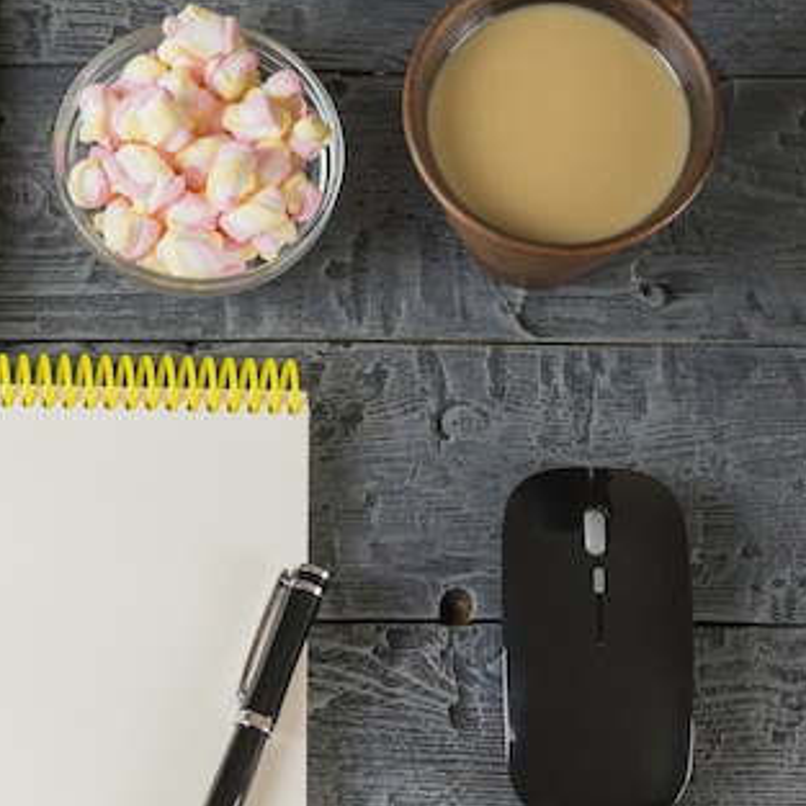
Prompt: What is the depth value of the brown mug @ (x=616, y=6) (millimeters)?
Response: Close to 778 millimeters.

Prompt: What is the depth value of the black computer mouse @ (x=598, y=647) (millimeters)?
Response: Close to 777 millimeters.

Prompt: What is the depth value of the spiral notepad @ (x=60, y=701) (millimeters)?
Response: Close to 787 millimeters.

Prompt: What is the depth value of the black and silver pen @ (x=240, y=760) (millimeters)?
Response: Close to 777 millimeters.

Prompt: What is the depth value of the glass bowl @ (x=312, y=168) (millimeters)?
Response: Close to 811 millimeters.

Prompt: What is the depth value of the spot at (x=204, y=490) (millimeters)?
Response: Close to 800 millimeters.

